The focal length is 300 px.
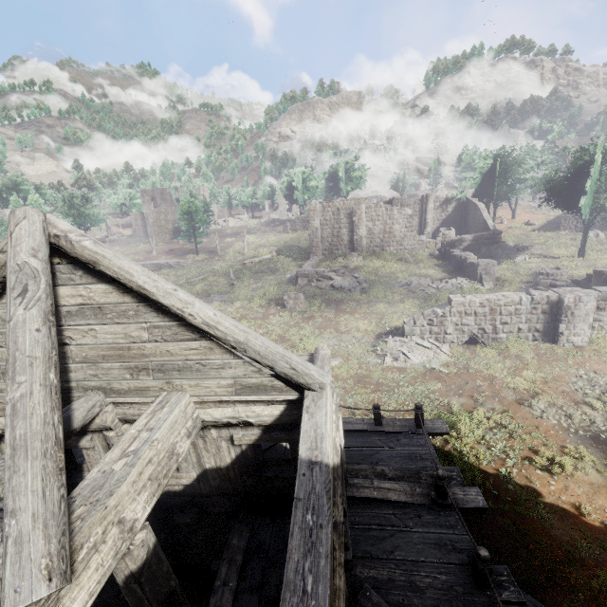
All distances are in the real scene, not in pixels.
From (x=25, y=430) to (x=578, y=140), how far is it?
73.1m

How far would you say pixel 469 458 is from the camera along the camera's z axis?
30.9 feet

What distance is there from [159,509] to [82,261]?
5597 millimetres

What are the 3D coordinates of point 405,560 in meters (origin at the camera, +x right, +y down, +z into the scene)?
(1.79, 4.51, 5.33)

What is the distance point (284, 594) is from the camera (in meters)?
2.44

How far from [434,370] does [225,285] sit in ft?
73.6

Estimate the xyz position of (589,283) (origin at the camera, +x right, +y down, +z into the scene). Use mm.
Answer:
(18196, -1298, 19312)

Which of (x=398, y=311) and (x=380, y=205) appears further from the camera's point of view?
(x=380, y=205)

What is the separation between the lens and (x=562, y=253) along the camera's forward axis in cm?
2816

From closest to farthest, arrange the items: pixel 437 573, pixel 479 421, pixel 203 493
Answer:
pixel 437 573 → pixel 203 493 → pixel 479 421

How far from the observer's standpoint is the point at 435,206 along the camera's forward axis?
133 feet

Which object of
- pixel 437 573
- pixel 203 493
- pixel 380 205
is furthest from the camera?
pixel 380 205

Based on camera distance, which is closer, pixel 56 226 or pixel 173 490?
pixel 56 226

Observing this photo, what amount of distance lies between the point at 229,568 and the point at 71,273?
5.78 m

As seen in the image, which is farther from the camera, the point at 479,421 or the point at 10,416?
the point at 479,421

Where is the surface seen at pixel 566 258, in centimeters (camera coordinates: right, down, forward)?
(2303, -394, 2656)

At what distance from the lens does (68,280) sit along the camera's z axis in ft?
16.4

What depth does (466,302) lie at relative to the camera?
14.9 m

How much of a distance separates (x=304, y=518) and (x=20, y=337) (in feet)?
12.1

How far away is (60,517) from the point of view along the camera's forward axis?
278 centimetres

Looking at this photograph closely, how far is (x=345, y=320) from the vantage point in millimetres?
19531

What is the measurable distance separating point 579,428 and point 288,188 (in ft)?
198

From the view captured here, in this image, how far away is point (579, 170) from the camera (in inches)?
991
